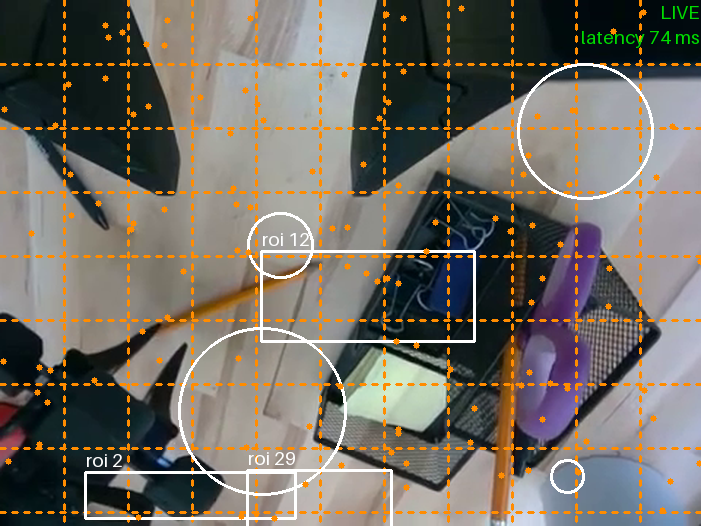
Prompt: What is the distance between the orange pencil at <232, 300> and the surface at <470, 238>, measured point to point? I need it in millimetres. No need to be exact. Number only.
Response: 176

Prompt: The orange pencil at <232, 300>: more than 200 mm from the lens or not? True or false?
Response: true

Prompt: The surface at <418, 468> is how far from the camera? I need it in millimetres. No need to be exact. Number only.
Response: 364

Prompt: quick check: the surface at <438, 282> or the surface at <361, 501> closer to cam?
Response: surface at <438, 282>

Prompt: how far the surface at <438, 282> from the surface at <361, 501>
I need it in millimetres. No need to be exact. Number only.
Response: 268

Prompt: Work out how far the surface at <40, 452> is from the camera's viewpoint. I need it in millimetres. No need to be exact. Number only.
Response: 248

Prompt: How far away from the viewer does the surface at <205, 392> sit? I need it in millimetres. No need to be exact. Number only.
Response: 408

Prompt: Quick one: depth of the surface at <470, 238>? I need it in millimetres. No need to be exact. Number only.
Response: 290

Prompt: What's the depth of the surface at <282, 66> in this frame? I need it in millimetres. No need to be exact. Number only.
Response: 272

